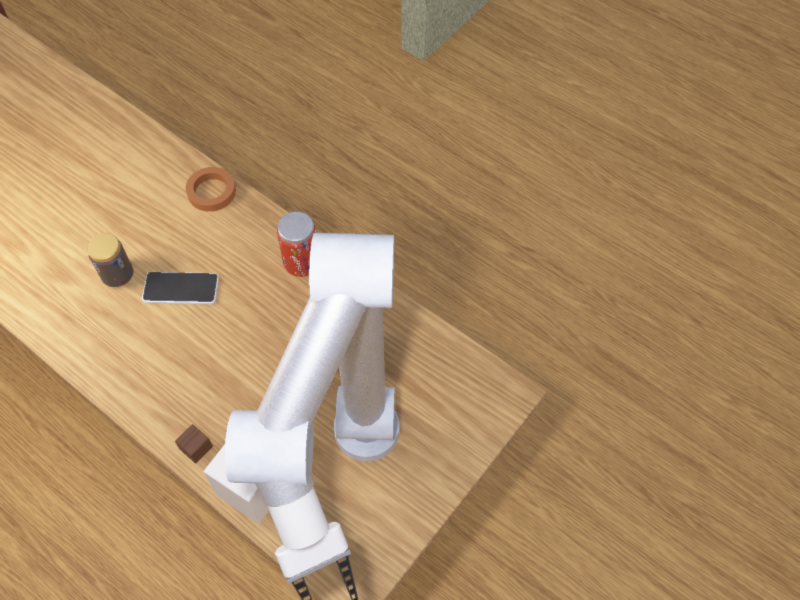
Compute the norm of the vector from the jar at x=110, y=260 to point x=360, y=427.
[A] 0.93m [B] 0.65m
[B]
For the log: distance between point x=178, y=437 and the phone at x=180, y=288?
[A] 0.65m [B] 0.36m
[B]
The phone at x=180, y=288 is how far from the camera?
[A] 3.79m [B] 7.51m [C] 1.91m
[C]
For this image, determine the depth of the cube at x=193, y=443.
[A] 2.74m [B] 1.69m
[B]
Need depth of the jar at x=110, y=260 from the camera.
[A] 1.30m [B] 1.84m
[B]
The cube at x=193, y=443 to point x=321, y=216, how far?
[A] 1.35m [B] 2.49m
[A]
